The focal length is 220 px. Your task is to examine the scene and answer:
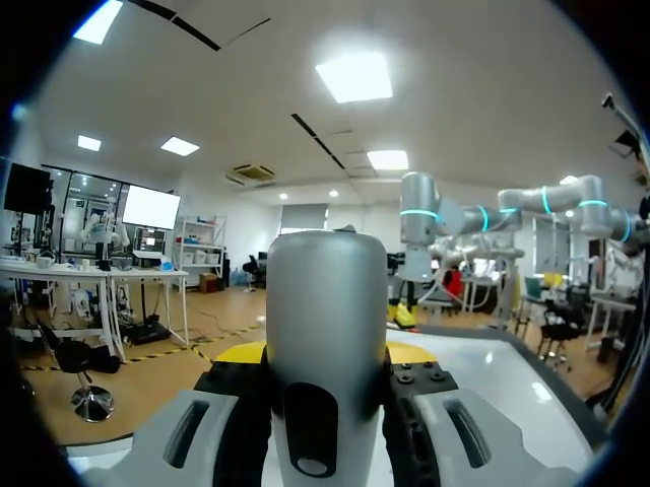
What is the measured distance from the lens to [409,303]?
0.567 metres

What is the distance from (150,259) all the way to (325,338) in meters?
2.134

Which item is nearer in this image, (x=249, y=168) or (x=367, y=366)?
(x=367, y=366)

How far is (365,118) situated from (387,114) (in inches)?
10.93

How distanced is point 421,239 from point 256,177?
4.496 m

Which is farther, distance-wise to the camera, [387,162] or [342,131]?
[387,162]

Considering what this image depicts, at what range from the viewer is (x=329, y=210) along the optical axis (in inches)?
216.41

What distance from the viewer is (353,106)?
1975mm

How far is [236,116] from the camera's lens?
6.979 ft

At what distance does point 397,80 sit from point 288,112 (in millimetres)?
1299

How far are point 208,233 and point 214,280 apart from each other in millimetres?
1217

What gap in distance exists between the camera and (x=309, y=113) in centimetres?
215.4

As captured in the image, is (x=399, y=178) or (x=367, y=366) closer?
(x=367, y=366)

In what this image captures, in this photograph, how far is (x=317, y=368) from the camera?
0.068m

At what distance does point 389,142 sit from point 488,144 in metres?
1.442

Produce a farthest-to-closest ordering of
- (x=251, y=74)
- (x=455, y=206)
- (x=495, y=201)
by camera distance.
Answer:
1. (x=495, y=201)
2. (x=251, y=74)
3. (x=455, y=206)

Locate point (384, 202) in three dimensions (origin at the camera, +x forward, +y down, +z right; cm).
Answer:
(509.7, -120.2, 133.7)

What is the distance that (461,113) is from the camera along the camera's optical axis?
1.678 metres

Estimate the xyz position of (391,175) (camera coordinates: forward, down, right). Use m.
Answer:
(3.776, -1.441, 1.159)

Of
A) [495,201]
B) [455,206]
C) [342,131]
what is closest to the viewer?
[455,206]

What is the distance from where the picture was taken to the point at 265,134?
103.63 inches

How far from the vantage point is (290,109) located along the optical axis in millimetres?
2063

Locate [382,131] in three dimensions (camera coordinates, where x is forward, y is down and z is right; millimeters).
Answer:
(2420, -1552, 676)
